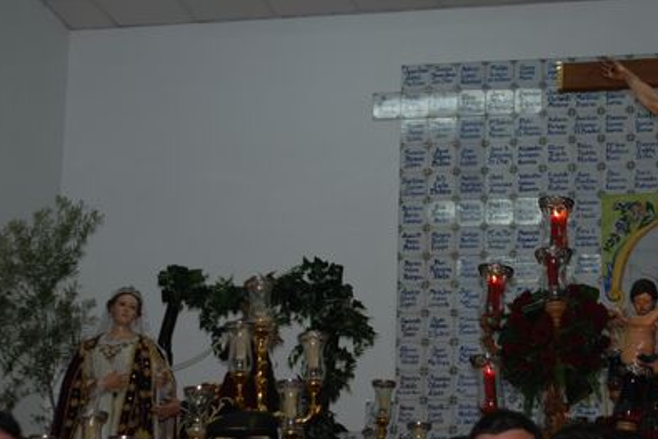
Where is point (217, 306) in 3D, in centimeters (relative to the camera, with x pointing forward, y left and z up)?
(1049, 80, -63)

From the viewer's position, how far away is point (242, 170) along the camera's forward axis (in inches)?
508

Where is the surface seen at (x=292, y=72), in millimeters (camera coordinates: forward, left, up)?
(13045, 326, 1319)

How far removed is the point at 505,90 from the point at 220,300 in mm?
3529

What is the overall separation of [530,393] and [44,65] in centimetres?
681

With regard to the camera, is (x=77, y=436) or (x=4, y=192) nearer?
(x=77, y=436)

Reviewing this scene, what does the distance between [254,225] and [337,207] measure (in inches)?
29.7

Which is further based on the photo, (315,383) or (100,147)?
(100,147)

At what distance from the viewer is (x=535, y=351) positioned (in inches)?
311

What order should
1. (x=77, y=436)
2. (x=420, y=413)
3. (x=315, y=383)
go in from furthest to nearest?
1. (x=420, y=413)
2. (x=77, y=436)
3. (x=315, y=383)

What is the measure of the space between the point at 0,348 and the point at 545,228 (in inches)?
178

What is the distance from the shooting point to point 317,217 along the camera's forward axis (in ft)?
41.4

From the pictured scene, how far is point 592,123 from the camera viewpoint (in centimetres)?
1227

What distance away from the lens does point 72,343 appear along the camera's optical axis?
37.8ft

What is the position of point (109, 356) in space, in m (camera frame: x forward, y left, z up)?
(10.09, 1.52, -0.95)

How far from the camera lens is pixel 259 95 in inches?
514

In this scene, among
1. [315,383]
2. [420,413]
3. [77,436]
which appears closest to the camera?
[315,383]

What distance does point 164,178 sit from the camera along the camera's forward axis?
13084mm

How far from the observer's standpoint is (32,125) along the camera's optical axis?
42.2ft

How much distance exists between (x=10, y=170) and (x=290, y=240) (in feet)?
7.99

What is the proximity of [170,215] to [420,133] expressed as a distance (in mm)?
2339

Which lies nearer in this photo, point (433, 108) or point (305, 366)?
point (305, 366)

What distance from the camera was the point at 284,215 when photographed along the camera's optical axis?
12695mm
